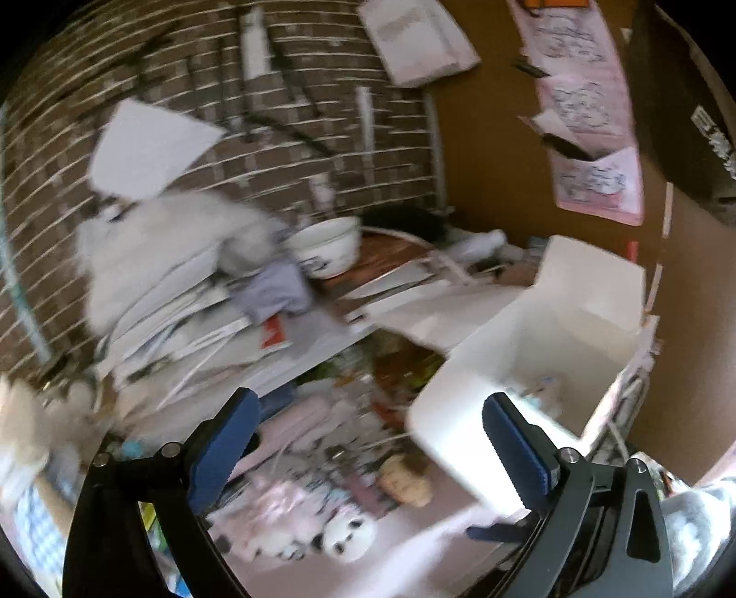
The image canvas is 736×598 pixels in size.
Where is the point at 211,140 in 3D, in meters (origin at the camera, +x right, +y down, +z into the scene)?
(-0.327, -0.362, 0.444)

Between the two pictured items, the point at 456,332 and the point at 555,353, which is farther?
the point at 555,353

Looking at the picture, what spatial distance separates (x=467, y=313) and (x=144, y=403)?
1.414ft

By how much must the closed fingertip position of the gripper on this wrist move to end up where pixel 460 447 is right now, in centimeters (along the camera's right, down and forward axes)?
(6.5, 5.7, 4.3)

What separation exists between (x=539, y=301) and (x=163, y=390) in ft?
1.58

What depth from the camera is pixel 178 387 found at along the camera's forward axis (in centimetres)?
29.3

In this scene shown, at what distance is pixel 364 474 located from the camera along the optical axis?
0.948ft

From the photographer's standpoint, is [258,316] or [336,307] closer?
[258,316]

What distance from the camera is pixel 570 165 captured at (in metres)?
0.34

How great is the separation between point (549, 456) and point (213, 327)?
0.38 metres

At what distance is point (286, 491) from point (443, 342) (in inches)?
9.08

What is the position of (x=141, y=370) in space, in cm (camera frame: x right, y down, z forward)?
(-32.5, 8.0, 30.6)

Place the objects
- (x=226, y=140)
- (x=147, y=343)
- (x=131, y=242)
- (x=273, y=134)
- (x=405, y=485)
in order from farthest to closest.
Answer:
(x=273, y=134), (x=226, y=140), (x=131, y=242), (x=147, y=343), (x=405, y=485)

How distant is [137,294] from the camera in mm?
321

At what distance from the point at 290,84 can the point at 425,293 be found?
0.56 meters

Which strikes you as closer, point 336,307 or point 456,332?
point 456,332

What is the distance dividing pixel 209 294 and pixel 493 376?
40.0cm

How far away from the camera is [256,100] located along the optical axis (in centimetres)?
45.5

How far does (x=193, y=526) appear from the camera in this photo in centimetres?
4.0

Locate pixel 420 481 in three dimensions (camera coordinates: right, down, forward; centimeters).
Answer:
(5.3, 16.8, 24.4)

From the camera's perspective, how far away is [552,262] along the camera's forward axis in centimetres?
27.3

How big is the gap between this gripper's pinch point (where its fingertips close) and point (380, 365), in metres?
0.29

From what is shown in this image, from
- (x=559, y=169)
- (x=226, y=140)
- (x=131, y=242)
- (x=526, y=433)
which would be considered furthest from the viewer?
(x=226, y=140)

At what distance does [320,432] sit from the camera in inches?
13.53

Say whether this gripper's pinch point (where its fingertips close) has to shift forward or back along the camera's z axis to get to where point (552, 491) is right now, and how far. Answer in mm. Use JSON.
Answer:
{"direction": "back", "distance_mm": 76}

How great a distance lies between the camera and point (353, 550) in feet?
0.64

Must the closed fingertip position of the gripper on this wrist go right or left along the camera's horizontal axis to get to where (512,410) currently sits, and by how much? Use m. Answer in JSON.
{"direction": "right", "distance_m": 0.054}
